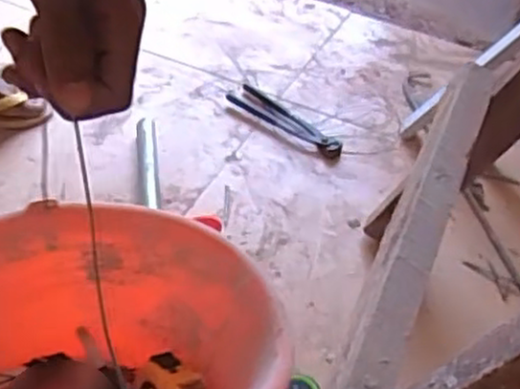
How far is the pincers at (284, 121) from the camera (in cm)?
119.5
